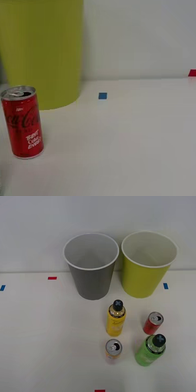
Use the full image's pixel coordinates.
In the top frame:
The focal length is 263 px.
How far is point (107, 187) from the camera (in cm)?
34.4
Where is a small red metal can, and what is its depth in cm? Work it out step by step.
Pixel: (23, 122)
Endpoints: (17, 87), (28, 157)
Span in pixels = sqrt((28 - 17)^2 + (157 - 87)^2) = 71 px
Actual span ≈ 10.9 cm
Depth = focal length * actual span / span in pixels = 263 * 10.9 / 71 = 40.4 cm
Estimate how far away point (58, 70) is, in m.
0.52
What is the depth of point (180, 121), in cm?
47.2
